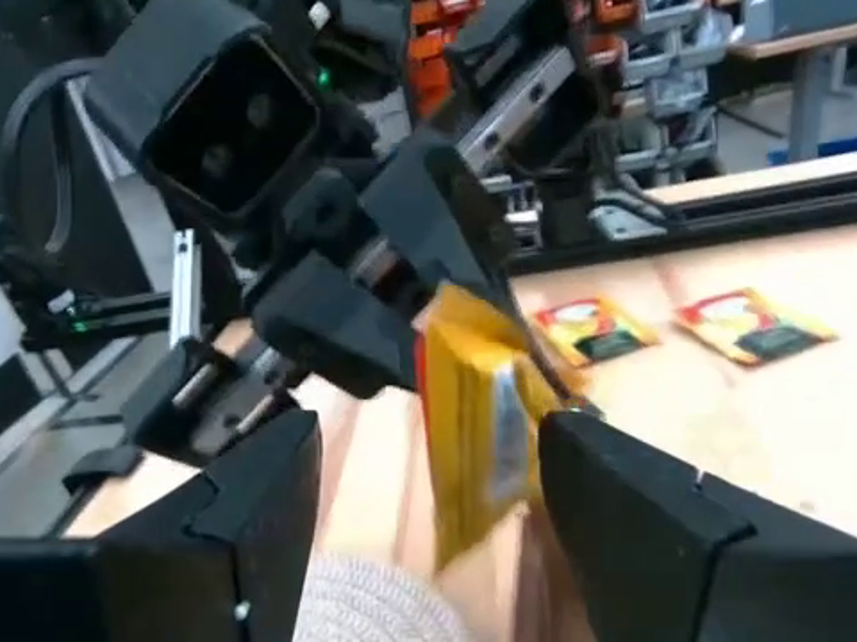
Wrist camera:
> how far is the hand from the sachet at (481, 428) at the finger tips
The distance separating the sachet at (481, 428) from the fingertips is 0.010 m.
